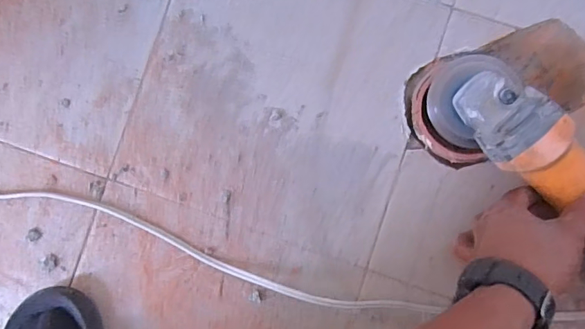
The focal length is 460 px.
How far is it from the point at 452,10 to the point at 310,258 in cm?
31.3

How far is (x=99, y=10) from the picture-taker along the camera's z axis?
0.51 meters

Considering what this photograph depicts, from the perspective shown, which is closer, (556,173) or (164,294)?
(556,173)

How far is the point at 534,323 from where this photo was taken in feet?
1.10

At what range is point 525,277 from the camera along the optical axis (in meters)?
0.34

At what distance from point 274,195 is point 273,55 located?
6.11 inches

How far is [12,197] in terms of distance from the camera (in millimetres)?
509

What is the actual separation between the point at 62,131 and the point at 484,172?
470 millimetres

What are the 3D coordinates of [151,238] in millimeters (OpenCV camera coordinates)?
(-155, 81, 505)

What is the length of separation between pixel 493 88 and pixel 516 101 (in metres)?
0.02

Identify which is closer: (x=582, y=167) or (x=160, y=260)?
(x=582, y=167)

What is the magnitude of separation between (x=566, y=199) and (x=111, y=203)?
0.46 m

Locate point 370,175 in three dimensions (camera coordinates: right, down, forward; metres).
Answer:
(0.084, 0.011, 0.495)

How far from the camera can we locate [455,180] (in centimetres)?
49.3

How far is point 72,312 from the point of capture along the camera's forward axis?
0.48m

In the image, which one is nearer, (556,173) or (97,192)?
(556,173)

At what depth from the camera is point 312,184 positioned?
0.50m

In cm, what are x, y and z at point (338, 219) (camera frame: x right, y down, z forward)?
(4.9, 5.9, 49.8)

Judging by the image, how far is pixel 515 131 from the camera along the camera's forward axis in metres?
0.41

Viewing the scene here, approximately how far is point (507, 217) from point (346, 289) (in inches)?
7.27

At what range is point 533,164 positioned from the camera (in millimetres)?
408
